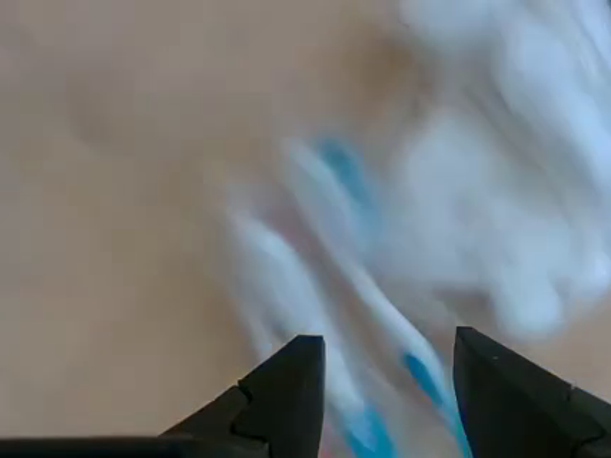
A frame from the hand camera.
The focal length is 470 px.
Straight-line range from the fingertips to the sticks at (338, 367): 6 cm.
